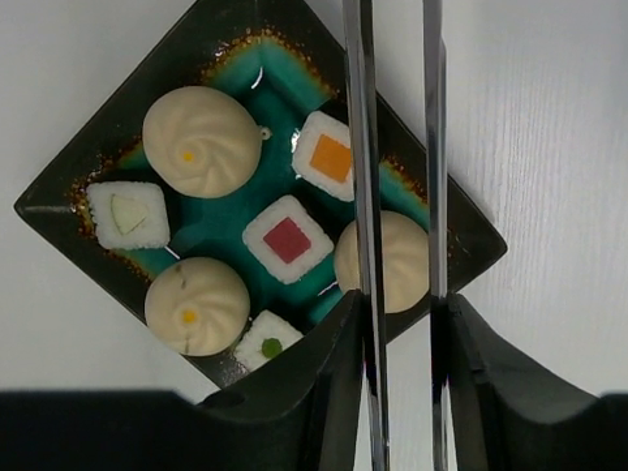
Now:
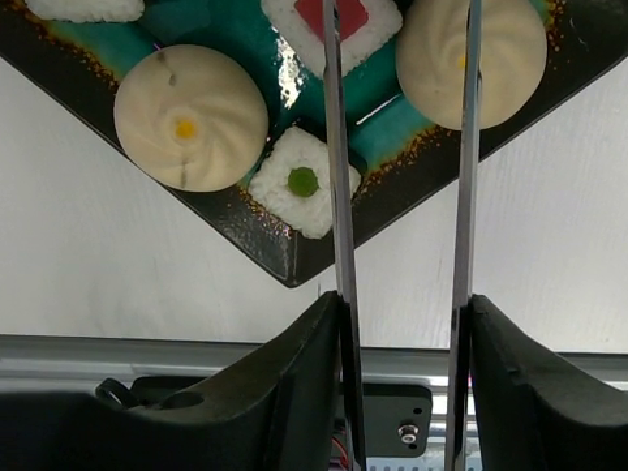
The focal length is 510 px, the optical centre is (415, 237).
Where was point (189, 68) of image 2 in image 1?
[196, 275]
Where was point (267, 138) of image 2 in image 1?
[249, 318]
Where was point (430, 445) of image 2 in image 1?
out of view
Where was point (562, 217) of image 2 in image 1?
hidden
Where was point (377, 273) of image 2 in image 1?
hidden
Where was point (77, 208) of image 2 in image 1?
[115, 361]
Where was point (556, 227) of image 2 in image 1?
hidden
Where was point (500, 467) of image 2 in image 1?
on the gripper
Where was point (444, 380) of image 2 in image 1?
out of view
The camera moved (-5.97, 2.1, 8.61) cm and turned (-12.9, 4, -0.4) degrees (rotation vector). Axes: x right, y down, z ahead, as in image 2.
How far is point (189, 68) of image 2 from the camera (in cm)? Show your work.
Match in image 1: (196, 275)
Lens distortion: small
Corrected for the turn = (196, 275) rotated by (12.9, -4, 0.4) degrees = (150, 157)
Disparity in y = 157 − 68 = 89 px
Pixels from centre = 157 − 237 = -80 px
Depth = (focal length × move down − pixels from centre × move ahead) ÷ disparity = (510 × 2.1 − (-80) × 8.61) ÷ 89 = (1071 − (-688.8)) ÷ 89 = 1759.8 ÷ 89 = 19.8 cm
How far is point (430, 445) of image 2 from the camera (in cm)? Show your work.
Match in image 1: out of view, so can't triangulate
Depth ≈ 37.6 cm
